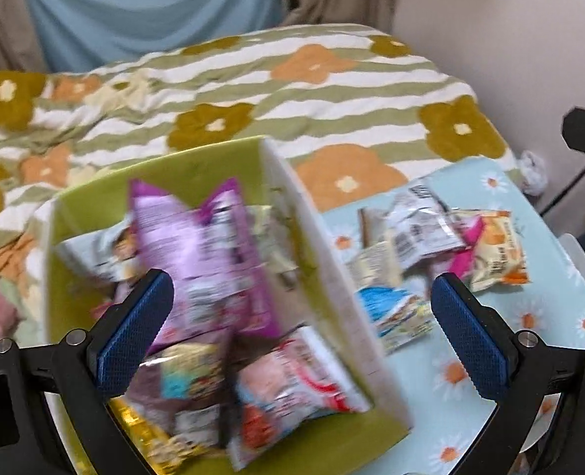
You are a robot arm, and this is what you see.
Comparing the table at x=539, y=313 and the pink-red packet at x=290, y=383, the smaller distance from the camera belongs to the pink-red packet.
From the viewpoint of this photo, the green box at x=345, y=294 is 22.9 cm away.
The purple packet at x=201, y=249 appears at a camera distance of 19.3 cm.
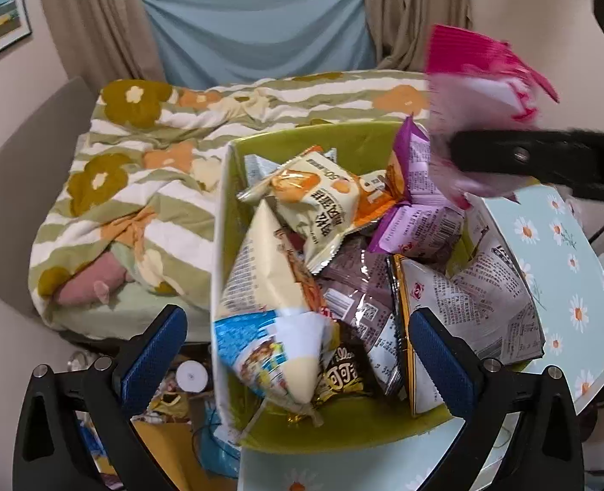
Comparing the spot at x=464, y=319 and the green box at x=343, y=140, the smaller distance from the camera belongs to the spot at x=464, y=319.
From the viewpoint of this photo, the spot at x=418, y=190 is 19.3 cm away.
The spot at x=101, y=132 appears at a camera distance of 74.8 cm.
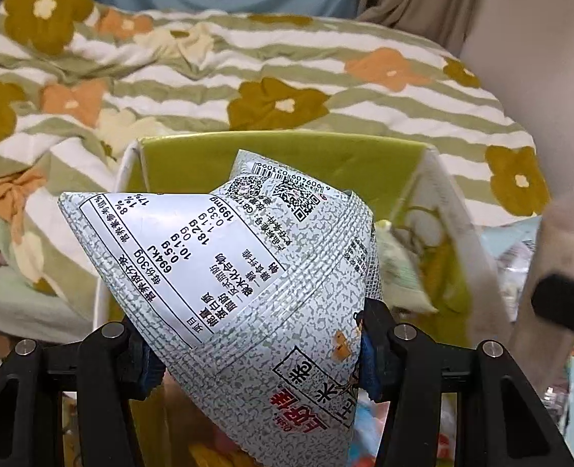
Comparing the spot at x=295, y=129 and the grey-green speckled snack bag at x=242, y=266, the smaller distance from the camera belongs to the grey-green speckled snack bag at x=242, y=266.
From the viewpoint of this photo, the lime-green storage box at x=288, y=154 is 23.9 cm away.
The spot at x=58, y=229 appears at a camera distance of 41.9 cm.
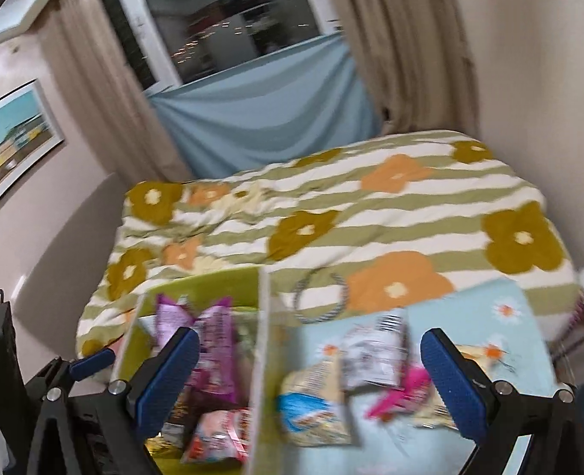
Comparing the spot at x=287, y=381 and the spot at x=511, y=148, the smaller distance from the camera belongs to the spot at x=287, y=381.
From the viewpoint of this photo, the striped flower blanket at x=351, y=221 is 79.5 cm away.
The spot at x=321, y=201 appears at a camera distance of 97.1 cm.
